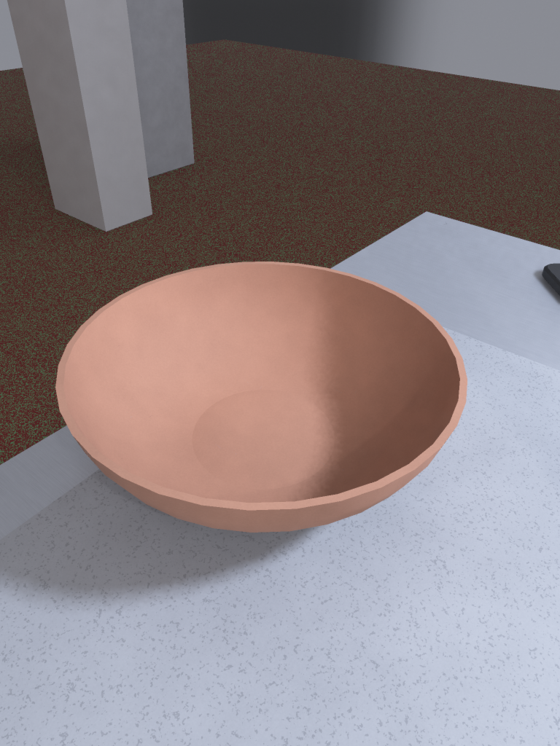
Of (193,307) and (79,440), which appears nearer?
(79,440)

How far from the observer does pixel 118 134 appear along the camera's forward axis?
1840mm

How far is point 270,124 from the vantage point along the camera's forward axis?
3113 millimetres

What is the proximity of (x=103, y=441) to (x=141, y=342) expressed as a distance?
0.07 meters

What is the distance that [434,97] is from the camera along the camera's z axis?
3722 millimetres

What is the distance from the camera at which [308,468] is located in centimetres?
26.1

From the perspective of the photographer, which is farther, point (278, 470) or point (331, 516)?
point (278, 470)

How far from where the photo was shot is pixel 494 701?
18.6cm

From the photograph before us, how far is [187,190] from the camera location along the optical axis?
2293 millimetres

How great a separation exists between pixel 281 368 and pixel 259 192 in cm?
210.6

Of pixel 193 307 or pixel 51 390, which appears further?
pixel 51 390

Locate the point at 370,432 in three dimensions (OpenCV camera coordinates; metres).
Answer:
(0.044, 0.029, 0.274)

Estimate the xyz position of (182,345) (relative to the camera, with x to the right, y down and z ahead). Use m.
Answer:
(-0.053, -0.015, 0.306)

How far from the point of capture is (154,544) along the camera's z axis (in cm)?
23.1

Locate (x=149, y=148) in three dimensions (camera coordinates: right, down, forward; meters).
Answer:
(-0.538, -0.930, 2.339)

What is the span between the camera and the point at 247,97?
11.871 ft

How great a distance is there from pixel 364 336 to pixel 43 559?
18.5 centimetres

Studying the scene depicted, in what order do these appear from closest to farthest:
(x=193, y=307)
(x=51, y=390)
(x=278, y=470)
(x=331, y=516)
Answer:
(x=331, y=516) → (x=278, y=470) → (x=193, y=307) → (x=51, y=390)

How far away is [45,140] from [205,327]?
1947 mm

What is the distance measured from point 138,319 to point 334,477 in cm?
12.7

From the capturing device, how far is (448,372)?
24.9 cm

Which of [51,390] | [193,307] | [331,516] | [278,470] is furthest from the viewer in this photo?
[51,390]

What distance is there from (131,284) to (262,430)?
58.48 inches
